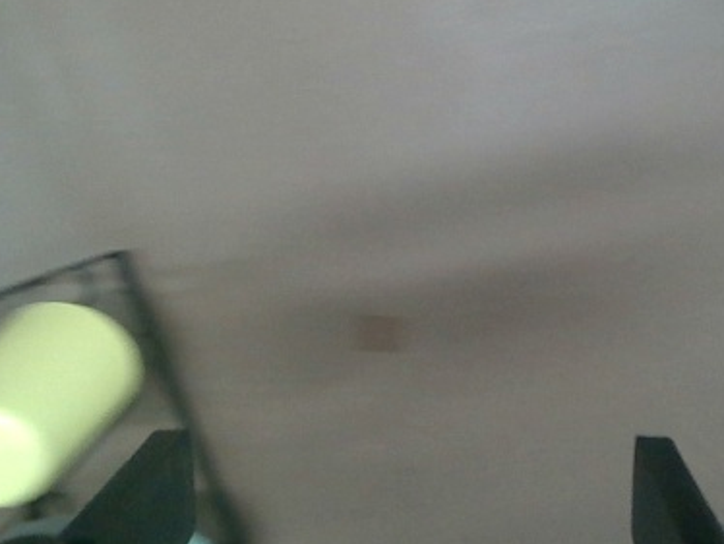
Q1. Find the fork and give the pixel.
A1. No fork visible

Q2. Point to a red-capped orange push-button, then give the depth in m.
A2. Red-capped orange push-button not found

Q3. Point to the yellow cup, then give the depth in m.
A3. [30, 403], 0.34 m

